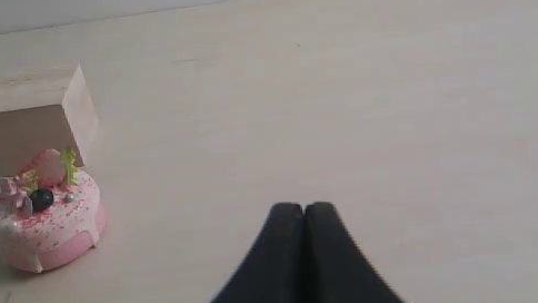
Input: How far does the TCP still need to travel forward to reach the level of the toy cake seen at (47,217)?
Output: I'd say 18.4 cm.
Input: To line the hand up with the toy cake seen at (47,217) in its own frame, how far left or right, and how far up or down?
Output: Shift 15.0 cm to the left and 11.3 cm down.
